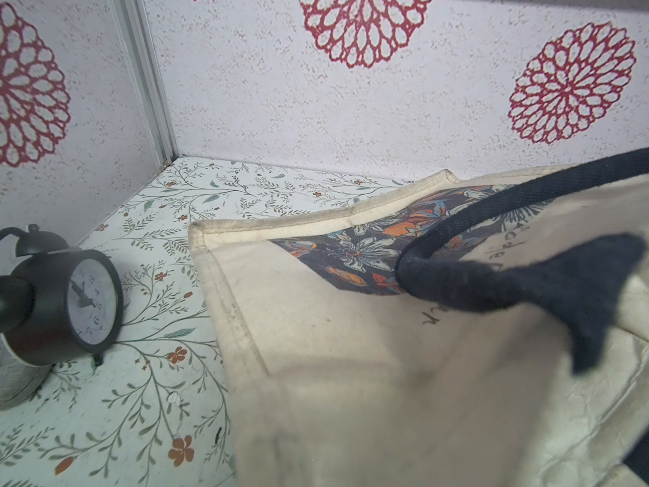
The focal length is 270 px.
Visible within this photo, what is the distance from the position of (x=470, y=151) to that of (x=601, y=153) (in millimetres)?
230

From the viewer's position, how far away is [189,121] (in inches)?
21.25

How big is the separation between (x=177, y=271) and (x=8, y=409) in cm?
16.4

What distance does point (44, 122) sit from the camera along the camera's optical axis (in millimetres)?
340

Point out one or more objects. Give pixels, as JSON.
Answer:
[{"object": "cream fabric", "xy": [366, 379]}]

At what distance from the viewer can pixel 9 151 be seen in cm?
30.4

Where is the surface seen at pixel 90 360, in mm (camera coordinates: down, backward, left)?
(98, -236, 209)

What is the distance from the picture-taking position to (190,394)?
22.6 centimetres

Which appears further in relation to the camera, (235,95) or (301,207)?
(235,95)

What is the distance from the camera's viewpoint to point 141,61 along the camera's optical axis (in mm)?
459

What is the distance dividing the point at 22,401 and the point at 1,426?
0.017 meters

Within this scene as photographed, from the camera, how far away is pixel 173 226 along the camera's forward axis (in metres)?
0.380

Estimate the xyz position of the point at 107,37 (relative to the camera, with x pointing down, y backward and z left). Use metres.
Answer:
(-0.302, -0.410, 0.339)

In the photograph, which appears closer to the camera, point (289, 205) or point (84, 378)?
point (84, 378)

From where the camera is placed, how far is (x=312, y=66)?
46.9cm

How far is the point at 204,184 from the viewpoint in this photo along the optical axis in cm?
46.8

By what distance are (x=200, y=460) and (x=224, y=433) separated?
0.020 metres
